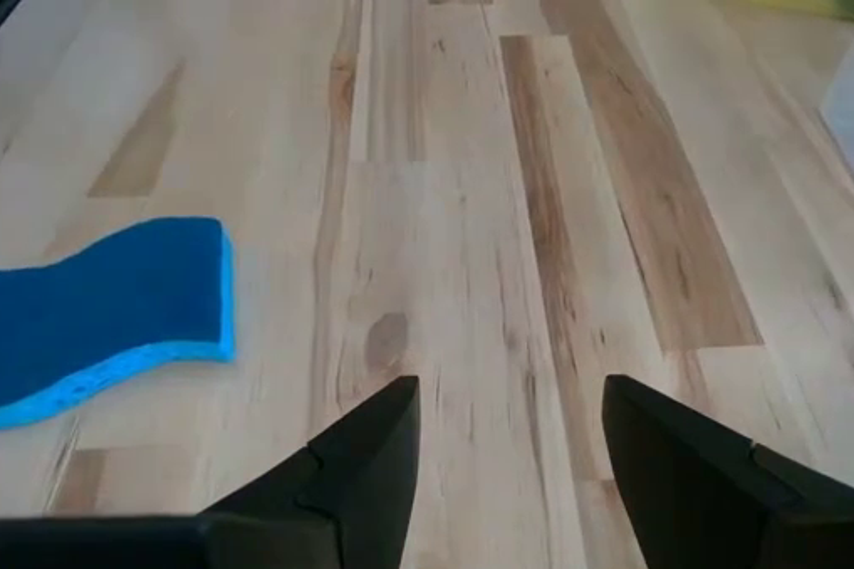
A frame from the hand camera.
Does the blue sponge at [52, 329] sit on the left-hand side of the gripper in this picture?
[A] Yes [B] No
A
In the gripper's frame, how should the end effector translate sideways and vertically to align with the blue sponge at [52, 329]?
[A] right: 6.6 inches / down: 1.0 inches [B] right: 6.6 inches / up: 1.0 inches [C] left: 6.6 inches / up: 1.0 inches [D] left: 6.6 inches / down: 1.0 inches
D
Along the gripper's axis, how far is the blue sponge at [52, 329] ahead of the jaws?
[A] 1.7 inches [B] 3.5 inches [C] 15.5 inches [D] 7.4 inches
B
